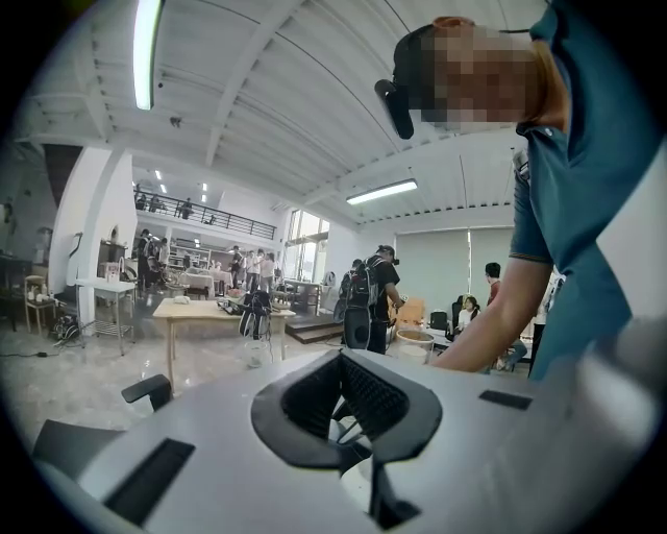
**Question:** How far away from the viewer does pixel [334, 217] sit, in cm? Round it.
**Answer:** Approx. 371cm

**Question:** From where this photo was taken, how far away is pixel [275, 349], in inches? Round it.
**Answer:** Approx. 88in

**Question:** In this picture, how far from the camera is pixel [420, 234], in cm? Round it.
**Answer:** Approx. 336cm

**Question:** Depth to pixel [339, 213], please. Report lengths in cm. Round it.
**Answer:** Approx. 380cm

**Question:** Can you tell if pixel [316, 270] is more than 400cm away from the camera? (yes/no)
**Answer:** Yes

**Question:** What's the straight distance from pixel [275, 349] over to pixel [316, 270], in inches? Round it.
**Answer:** Approx. 122in

